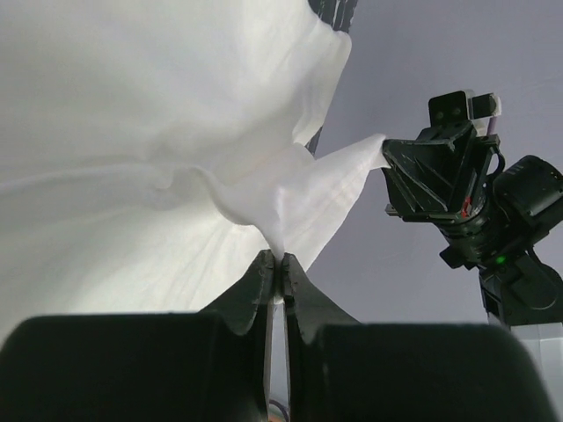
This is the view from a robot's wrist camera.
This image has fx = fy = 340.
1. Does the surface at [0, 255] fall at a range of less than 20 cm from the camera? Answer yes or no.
yes
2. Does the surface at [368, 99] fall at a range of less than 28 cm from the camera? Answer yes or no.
no
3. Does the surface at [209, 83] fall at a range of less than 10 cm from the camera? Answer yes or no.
no
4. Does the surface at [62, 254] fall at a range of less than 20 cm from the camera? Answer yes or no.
yes
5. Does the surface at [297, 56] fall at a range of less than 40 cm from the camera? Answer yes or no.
yes
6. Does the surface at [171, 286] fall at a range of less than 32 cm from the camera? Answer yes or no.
yes
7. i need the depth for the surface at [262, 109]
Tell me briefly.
The z-distance from the camera to the surface at [262, 109] is 22.8 cm.
